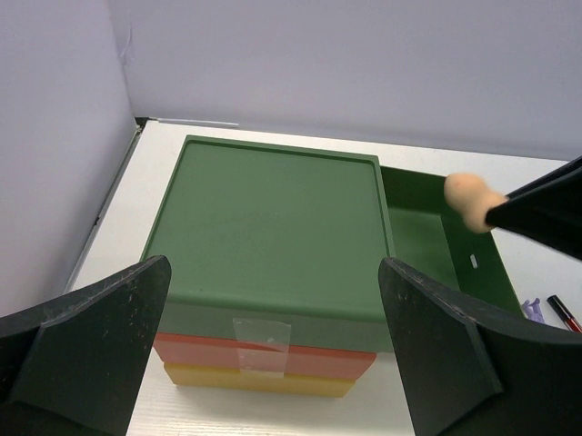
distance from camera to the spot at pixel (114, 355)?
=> ~10.3 centimetres.
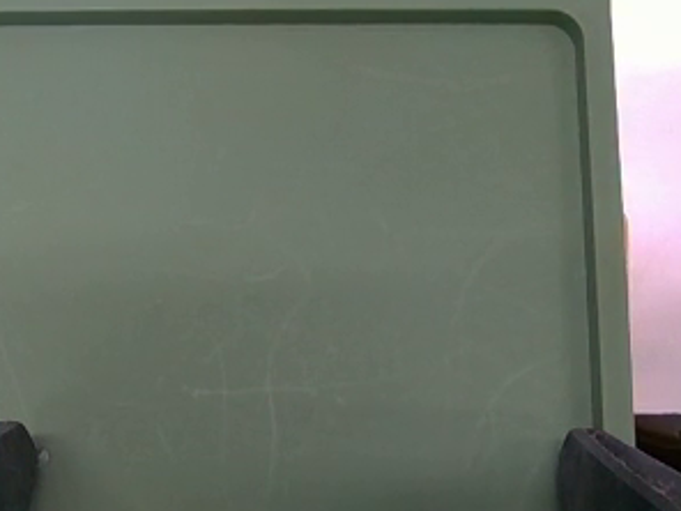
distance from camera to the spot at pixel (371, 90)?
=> ~17.1 centimetres.
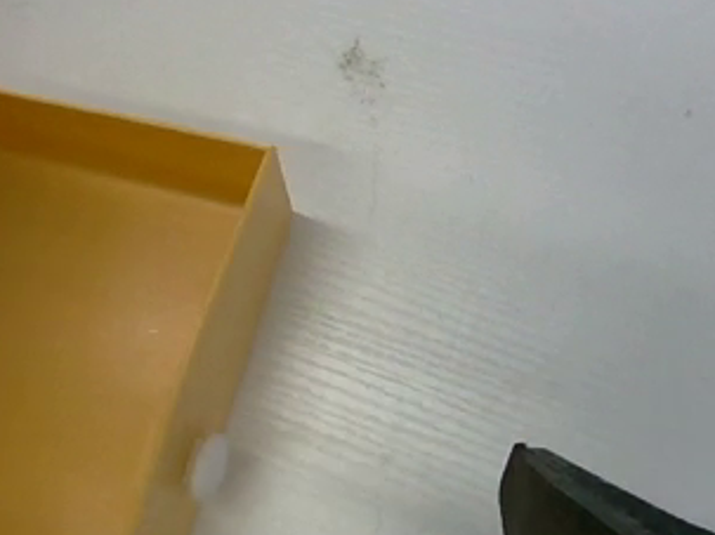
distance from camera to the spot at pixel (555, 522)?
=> ~12.5 centimetres.
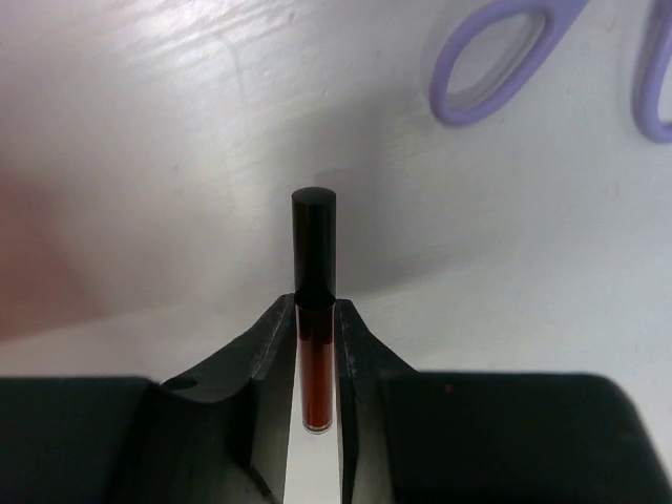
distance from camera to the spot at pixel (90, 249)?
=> ~14.5 centimetres.
